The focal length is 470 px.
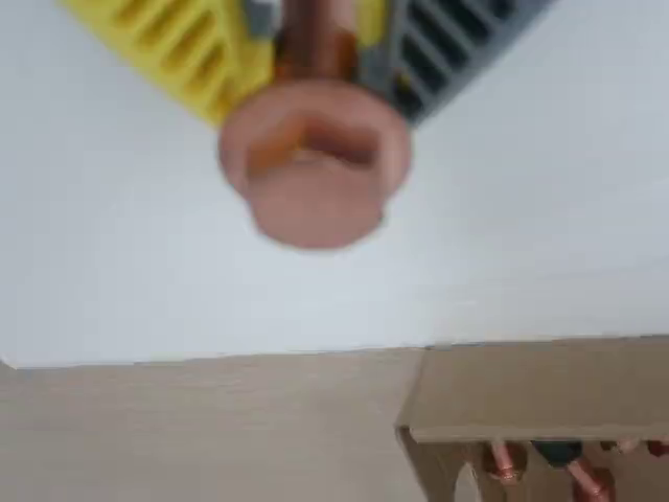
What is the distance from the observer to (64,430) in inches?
11.14

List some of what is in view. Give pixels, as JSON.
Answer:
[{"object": "copper bolt", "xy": [313, 173]}]
